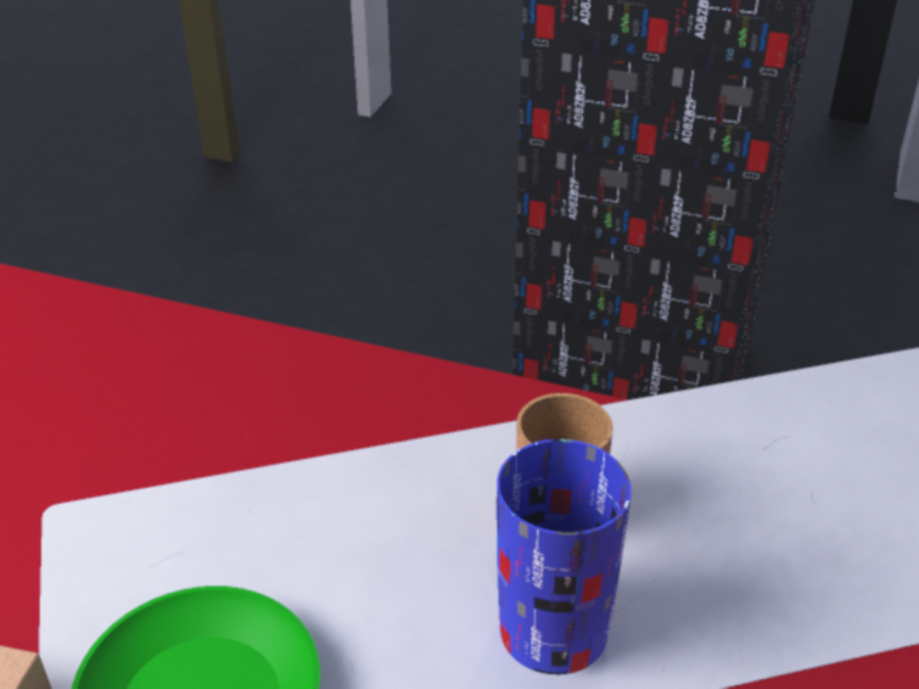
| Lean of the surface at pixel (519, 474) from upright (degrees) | 1 |
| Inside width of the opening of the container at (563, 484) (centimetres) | 6.3 |
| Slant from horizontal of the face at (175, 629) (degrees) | 36 |
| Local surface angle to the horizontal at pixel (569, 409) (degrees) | 90 |
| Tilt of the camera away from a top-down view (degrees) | 52 |
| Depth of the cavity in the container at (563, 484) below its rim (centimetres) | 10.7 |
